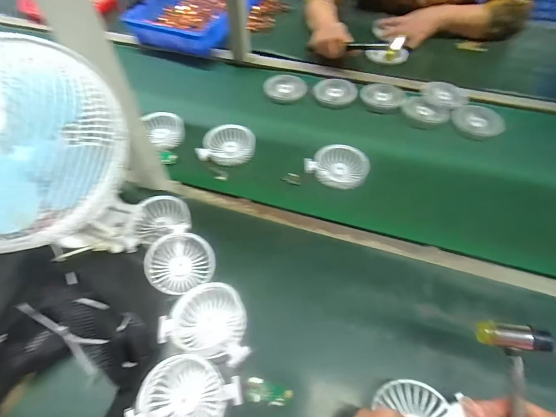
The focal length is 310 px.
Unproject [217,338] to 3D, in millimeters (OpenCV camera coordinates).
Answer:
(-78, 167, 386)

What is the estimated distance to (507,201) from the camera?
3.356 feet

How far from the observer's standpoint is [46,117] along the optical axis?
0.35 m

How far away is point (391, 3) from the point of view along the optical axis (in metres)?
0.92

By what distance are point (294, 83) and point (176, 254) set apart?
481mm

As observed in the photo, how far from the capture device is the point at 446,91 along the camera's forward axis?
0.71m

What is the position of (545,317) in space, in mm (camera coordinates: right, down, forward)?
(365, 150, 431)

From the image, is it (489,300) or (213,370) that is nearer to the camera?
(213,370)

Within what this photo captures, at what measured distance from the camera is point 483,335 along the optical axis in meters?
0.32

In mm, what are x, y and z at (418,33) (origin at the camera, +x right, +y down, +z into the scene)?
(344, -431, 780)

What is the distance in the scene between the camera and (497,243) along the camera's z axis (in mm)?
1085

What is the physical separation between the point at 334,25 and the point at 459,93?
0.33 m

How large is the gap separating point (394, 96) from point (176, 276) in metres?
0.60

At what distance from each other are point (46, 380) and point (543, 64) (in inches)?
57.29

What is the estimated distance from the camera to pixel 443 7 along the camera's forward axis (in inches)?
31.19

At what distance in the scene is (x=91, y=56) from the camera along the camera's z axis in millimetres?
349

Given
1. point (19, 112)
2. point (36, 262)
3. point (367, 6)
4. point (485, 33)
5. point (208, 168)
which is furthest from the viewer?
point (367, 6)

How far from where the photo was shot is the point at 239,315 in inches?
15.68

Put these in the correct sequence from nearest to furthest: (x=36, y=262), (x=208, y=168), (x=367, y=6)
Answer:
1. (x=36, y=262)
2. (x=208, y=168)
3. (x=367, y=6)

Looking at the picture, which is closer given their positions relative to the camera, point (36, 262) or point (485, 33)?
point (36, 262)

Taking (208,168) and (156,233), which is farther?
(208,168)

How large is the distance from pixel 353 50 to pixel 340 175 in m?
0.34

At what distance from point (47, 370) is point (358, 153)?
572 millimetres
